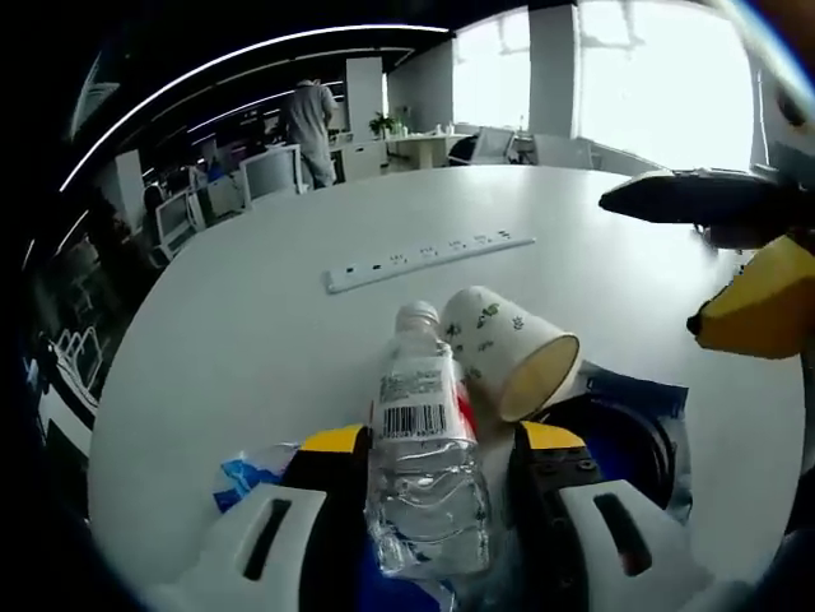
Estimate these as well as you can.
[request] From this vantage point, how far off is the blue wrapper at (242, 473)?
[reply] Its depth is about 9.4 centimeters.
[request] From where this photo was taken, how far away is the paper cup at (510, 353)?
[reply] It's 13.3 centimeters away.
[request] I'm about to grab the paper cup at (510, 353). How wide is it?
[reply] About 5.3 centimeters.
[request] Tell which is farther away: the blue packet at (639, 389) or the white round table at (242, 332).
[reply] The white round table is farther.
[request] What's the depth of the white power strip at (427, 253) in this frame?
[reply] Maybe 34.2 centimeters.
